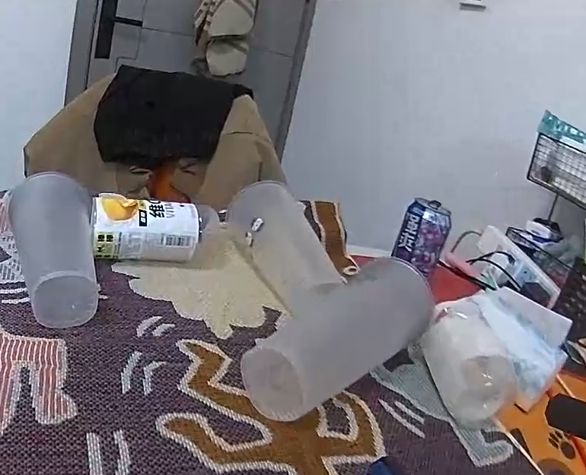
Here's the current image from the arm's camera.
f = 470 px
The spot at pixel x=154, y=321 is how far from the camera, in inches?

Approx. 15 inches.

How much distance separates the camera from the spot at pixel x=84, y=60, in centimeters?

Approx. 149 centimeters.

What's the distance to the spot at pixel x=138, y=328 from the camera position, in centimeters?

Approx. 36 centimeters.

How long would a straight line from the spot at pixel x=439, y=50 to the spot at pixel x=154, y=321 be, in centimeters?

Approx. 119 centimeters.

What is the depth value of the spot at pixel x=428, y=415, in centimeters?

Approx. 37 centimeters.

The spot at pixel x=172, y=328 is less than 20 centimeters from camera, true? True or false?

False.

